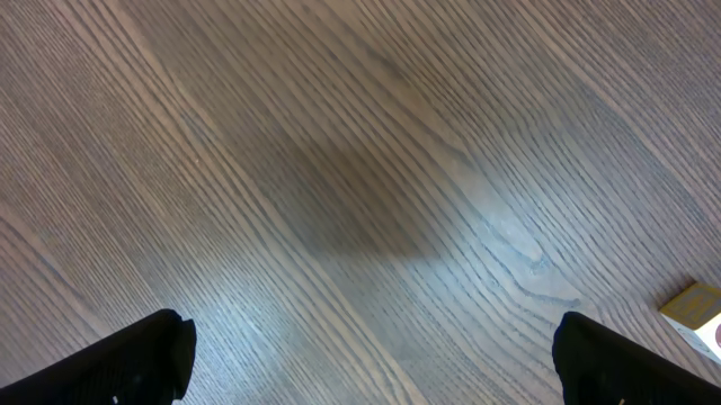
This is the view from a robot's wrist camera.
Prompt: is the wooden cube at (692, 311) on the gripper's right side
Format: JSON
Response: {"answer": true}

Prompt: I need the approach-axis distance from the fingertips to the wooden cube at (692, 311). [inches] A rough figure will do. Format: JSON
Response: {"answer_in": 4}

